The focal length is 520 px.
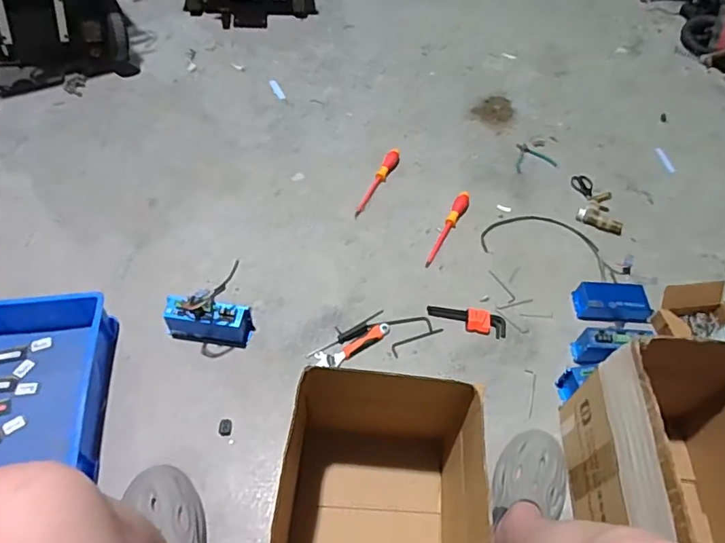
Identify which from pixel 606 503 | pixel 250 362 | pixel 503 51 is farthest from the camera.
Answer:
pixel 503 51

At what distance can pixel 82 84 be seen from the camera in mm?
1501

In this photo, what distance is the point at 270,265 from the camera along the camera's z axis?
115.9cm

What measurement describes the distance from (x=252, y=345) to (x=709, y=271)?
3.547ft

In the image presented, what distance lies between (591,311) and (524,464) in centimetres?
40.7

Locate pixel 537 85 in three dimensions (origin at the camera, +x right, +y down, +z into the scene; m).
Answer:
(0.553, -0.587, 1.599)

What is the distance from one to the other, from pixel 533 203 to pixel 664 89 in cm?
70.8

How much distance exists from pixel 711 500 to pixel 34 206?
1512 mm

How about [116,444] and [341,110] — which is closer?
[116,444]

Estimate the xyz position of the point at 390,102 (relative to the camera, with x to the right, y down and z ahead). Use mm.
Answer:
(84, -498, 1524)

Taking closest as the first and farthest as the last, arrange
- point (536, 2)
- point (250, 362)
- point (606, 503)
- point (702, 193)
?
1. point (606, 503)
2. point (250, 362)
3. point (702, 193)
4. point (536, 2)

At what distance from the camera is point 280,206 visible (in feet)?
4.128

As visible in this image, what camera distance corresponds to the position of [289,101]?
59.40 inches

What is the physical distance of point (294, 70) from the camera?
159.6 centimetres

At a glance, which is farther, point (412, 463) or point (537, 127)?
point (537, 127)

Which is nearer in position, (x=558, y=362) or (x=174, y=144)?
(x=558, y=362)

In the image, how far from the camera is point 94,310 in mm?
1004

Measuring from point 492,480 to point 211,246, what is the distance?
757mm

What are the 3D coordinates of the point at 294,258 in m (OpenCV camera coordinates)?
(-0.151, -0.030, 1.176)

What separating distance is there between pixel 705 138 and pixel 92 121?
1703 mm

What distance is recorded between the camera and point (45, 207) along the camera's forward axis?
4.046 feet

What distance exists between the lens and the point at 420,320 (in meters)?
1.098

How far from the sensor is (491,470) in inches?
36.24
